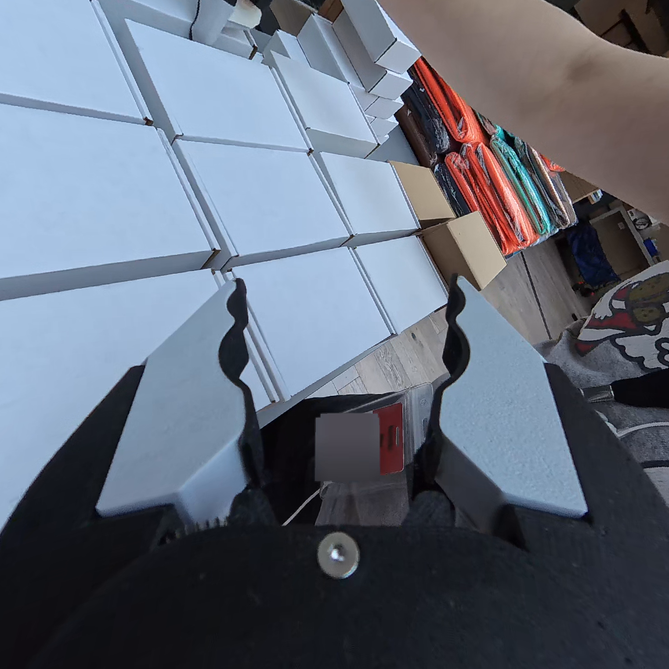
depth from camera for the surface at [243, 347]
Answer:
108 millimetres
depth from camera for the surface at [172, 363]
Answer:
92 millimetres
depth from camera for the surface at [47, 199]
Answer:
198 millimetres
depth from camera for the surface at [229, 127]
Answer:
309 millimetres
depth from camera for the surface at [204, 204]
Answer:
268 millimetres
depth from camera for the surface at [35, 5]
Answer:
226 millimetres
